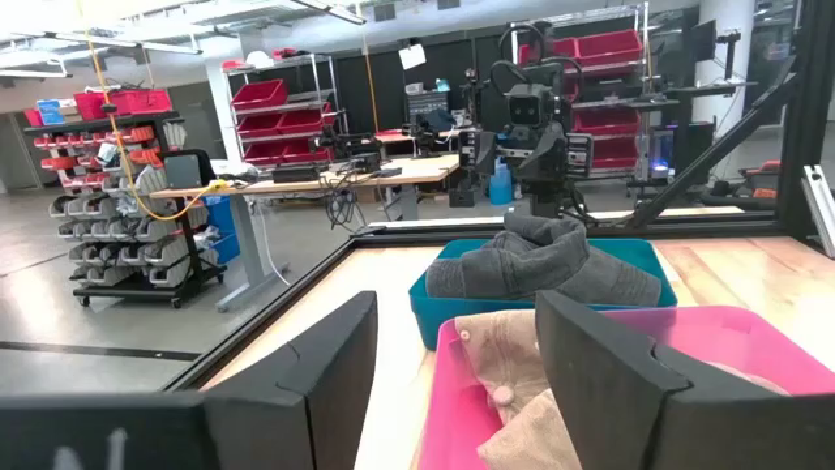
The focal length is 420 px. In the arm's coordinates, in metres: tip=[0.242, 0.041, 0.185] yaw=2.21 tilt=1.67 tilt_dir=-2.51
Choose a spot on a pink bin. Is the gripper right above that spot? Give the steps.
Pink bin: pixel (723, 334)
Where the gripper would land: below the picture
Error right in the picture ≈ 0.229 m
Error up in the picture ≈ 0.216 m
Picture right, in the arm's axes = (cos(yaw), sin(yaw)) = (cos(2.21), sin(2.21)) = (-0.597, 0.803)
Picture up, in the arm's axes = (-sin(yaw), cos(yaw)) = (-0.803, -0.597)
Move = error right × picture right + error up × picture up = 0.229 × (-0.597, 0.803) + 0.216 × (-0.803, -0.597) = (-0.310, 0.055) m
Goal = tip + move = (0.242, 0.041) + (-0.310, 0.055) = (-0.068, 0.096) m
Distance to move = √((-0.310)² + 0.055²) = 0.315 m
Lined up (within 0.02 m)? 0.315 ≥ 0.02, so no
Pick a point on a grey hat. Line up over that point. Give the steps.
Grey hat: pixel (540, 256)
Where the gripper would land: below the picture
Error right in the picture ≈ 0.100 m
Error up in the picture ≈ 0.303 m
Picture right, in the arm's axes = (cos(yaw), sin(yaw)) = (cos(2.21), sin(2.21)) = (-0.597, 0.803)
Picture up, in the arm's axes = (-sin(yaw), cos(yaw)) = (-0.803, -0.597)
Move = error right × picture right + error up × picture up = 0.100 × (-0.597, 0.803) + 0.303 × (-0.803, -0.597) = (-0.303, -0.101) m
Goal = tip + move = (0.242, 0.041) + (-0.303, -0.101) = (-0.061, -0.060) m
Distance to move = √((-0.303)² + (-0.101)²) = 0.319 m
Lined up before moving (within 0.02 m)? 0.319 ≥ 0.02, so no
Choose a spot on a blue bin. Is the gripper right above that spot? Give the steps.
Blue bin: pixel (433, 308)
Where the gripper would land: below the picture
Error right in the picture ≈ -0.010 m
Error up in the picture ≈ 0.313 m
Picture right, in the arm's axes = (cos(yaw), sin(yaw)) = (cos(2.21), sin(2.21)) = (-0.597, 0.803)
Picture up, in the arm's axes = (-sin(yaw), cos(yaw)) = (-0.803, -0.597)
Move = error right × picture right + error up × picture up = -0.010 × (-0.597, 0.803) + 0.313 × (-0.803, -0.597) = (-0.245, -0.195) m
Goal = tip + move = (0.242, 0.041) + (-0.245, -0.195) = (-0.003, -0.154) m
Distance to move = √((-0.245)² + (-0.195)²) = 0.313 m
Lined up (within 0.02 m)? 0.313 ≥ 0.02, so no
